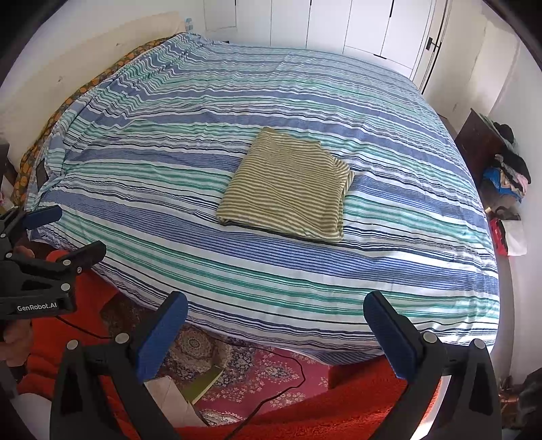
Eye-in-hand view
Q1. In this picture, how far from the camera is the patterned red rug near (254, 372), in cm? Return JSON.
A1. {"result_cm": 65.2}

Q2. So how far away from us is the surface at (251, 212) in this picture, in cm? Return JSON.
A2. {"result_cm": 38.1}

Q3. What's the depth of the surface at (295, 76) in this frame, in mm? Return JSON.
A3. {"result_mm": 771}

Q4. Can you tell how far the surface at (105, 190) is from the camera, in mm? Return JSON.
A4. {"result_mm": 423}

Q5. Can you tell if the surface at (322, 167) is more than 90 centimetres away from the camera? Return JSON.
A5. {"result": false}

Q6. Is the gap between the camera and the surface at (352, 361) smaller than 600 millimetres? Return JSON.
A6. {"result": true}

